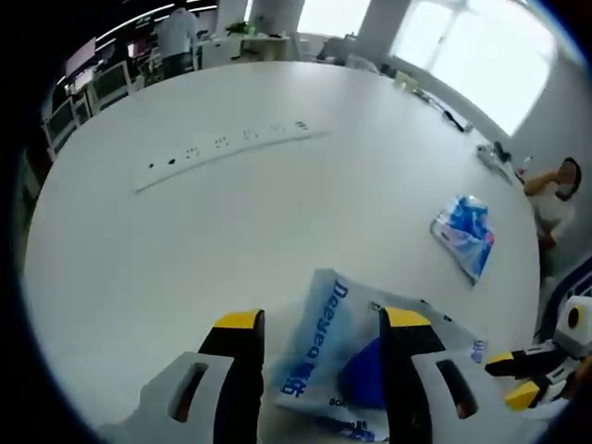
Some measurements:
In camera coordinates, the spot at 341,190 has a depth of 219 millimetres.
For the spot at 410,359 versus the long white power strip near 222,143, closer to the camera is the spot at 410,359.
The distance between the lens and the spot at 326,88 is 429 millimetres.
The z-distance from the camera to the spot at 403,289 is 169 millimetres.
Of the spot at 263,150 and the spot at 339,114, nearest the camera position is the spot at 263,150.
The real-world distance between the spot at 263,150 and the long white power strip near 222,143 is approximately 59 millimetres.
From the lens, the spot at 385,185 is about 243 millimetres away.
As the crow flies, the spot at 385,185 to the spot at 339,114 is 199 millimetres.
